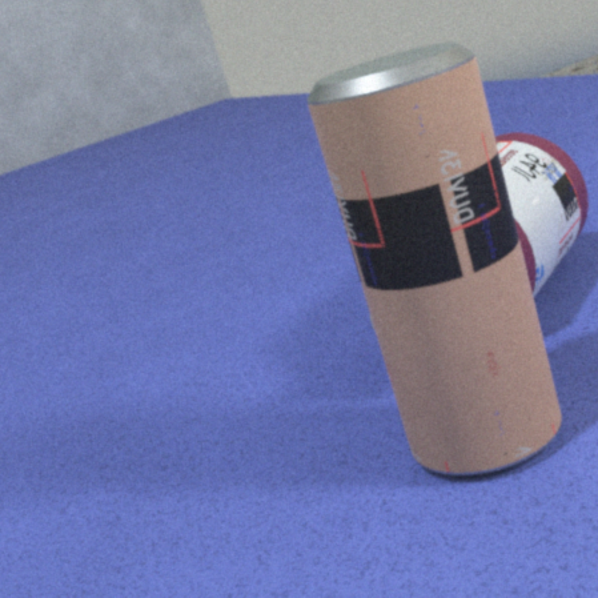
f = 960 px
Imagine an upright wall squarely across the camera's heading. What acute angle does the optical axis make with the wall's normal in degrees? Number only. 17
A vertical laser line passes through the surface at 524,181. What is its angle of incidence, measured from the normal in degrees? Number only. 47
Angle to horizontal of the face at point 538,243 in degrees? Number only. 86
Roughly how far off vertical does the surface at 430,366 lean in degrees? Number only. 0
